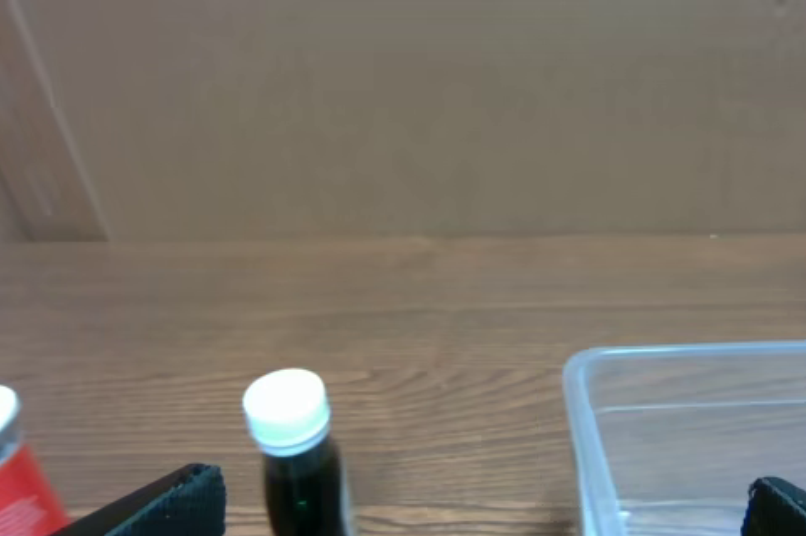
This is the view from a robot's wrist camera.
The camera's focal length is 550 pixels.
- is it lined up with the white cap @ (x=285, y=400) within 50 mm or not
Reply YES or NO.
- NO.
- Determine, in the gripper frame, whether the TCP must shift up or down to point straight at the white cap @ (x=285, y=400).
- Down.
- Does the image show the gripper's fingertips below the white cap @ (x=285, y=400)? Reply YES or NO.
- YES.
